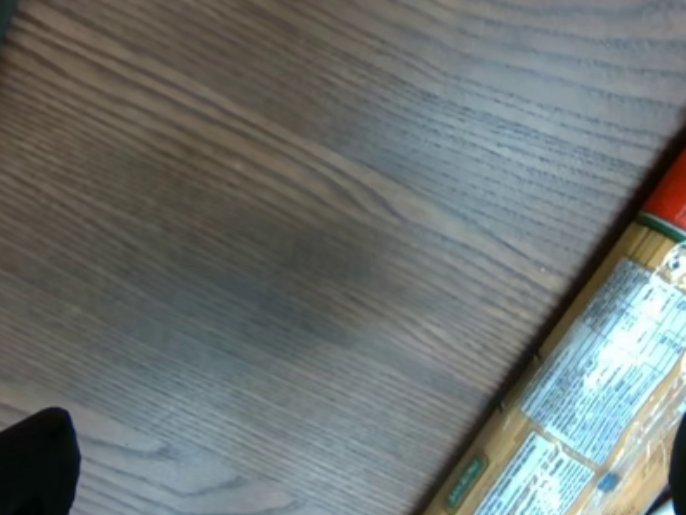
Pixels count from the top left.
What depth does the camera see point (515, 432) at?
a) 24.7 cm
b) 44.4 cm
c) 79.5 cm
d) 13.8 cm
a

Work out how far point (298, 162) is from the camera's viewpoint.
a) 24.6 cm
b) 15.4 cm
a

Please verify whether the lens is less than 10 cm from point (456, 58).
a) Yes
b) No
b

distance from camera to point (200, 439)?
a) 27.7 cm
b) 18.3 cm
a

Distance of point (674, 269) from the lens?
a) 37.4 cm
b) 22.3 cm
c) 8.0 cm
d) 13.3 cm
b

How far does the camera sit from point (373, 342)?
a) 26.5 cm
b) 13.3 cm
a

